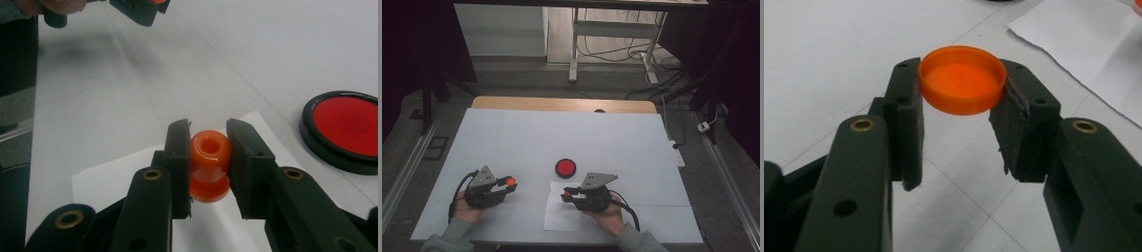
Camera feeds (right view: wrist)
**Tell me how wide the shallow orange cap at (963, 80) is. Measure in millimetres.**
Approx. 30 millimetres

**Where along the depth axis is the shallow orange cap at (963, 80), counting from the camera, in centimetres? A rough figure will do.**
Approx. 10 centimetres

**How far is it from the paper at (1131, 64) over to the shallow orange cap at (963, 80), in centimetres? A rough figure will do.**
Approx. 16 centimetres

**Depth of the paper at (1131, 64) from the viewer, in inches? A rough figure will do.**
Approx. 8 inches

